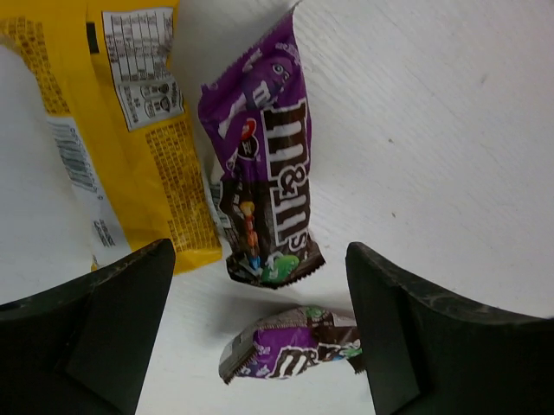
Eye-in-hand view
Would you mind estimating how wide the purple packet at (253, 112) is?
approx. 4.0 cm
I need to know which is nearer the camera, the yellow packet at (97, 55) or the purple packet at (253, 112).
the yellow packet
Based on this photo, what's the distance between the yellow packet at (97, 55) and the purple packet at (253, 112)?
approx. 5.4 cm
